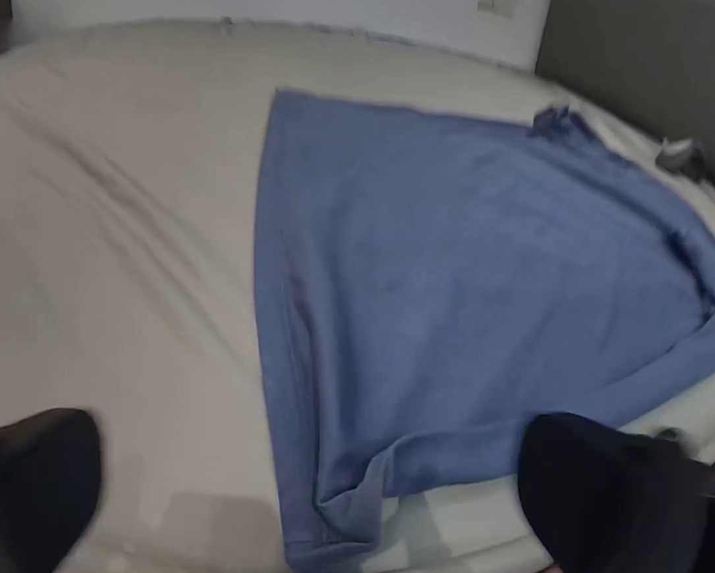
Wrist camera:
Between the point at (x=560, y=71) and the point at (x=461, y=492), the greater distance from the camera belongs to the point at (x=560, y=71).
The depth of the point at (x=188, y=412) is 15.8 cm.
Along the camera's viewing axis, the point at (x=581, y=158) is 50.9 cm out.
